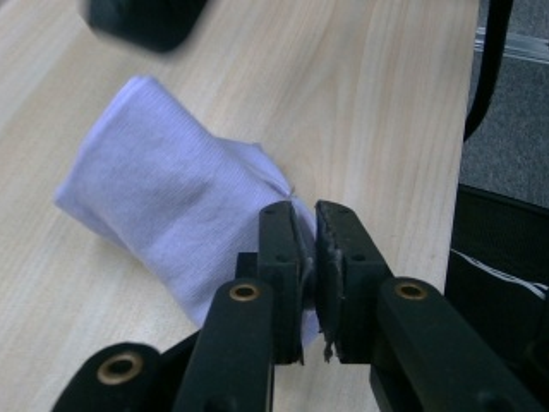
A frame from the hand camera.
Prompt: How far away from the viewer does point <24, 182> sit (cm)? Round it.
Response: 15 cm

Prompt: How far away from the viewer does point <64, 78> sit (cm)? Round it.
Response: 17 cm

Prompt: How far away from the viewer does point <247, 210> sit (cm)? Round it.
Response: 10 cm

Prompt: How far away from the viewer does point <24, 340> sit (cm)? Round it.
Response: 12 cm

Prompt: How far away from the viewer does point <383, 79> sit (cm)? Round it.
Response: 18 cm

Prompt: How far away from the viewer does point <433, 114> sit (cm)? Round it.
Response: 17 cm

